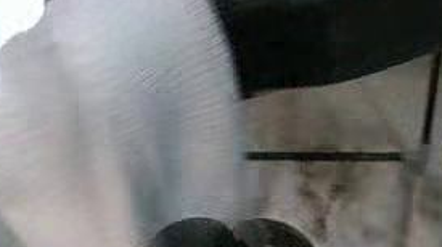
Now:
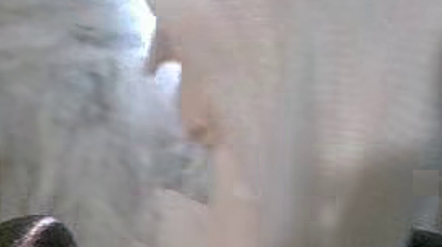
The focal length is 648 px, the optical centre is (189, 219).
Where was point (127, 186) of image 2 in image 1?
[12, 235]
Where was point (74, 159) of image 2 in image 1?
out of view
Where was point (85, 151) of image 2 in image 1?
out of view
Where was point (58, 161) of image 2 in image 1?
out of view
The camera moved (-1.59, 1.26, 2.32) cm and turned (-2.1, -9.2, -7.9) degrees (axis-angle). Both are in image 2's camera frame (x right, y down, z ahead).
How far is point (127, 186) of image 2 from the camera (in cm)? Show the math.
In image 1: (12, 235)
Lens distortion: small
Corrected for the turn = (12, 235) rotated by (2.1, 9.2, 7.9) degrees = (121, 194)
Shift in y = 194 − 186 = 8 px, too small to triangulate
Depth ≈ 119.1 cm
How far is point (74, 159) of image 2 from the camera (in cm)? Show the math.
In image 1: out of view, so can't triangulate
Depth ≈ 123.6 cm
